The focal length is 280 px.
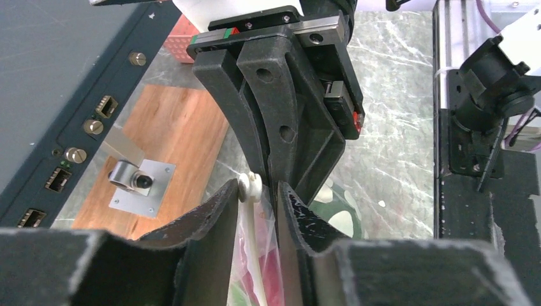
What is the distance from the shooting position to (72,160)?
18.9cm

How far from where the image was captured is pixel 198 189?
0.47 meters

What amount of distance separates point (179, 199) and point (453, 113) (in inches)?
18.77

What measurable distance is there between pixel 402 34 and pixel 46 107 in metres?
0.60

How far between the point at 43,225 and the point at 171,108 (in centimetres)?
40.6

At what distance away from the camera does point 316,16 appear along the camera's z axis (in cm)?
11.7

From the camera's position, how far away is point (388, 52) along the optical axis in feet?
1.77

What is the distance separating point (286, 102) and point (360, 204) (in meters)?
0.34

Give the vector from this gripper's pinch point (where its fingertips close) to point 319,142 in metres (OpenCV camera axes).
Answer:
(0.037, -0.025, 0.022)

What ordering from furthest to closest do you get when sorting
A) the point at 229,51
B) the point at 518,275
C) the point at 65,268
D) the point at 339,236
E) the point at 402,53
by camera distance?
the point at 402,53 > the point at 518,275 > the point at 229,51 > the point at 339,236 > the point at 65,268

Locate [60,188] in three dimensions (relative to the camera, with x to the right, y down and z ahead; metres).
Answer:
(-0.145, 0.023, 0.189)

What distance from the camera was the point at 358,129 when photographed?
0.18m

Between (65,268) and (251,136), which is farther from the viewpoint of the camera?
(251,136)

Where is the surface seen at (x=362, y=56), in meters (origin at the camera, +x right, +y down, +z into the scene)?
(0.184, -0.196, 0.547)

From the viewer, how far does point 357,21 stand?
0.59 meters

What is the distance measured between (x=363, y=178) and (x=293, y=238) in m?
0.40

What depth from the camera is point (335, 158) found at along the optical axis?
18.4 centimetres

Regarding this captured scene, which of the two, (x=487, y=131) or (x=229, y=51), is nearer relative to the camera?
(x=229, y=51)

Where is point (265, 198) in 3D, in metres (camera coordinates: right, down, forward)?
(-0.003, 0.025, 0.155)

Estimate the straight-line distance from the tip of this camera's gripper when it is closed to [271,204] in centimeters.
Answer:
1.6

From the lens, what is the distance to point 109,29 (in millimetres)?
210

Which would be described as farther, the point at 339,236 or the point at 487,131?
the point at 487,131

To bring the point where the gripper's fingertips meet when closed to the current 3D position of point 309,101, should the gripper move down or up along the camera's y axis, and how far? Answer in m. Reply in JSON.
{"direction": "up", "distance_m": 0.045}

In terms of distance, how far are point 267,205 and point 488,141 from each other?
0.43 meters

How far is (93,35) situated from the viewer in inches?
8.26

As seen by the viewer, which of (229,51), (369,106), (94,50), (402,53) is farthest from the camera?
(402,53)

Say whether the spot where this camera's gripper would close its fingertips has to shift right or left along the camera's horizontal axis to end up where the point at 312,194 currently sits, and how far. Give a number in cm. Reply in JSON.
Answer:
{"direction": "right", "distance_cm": 3.3}
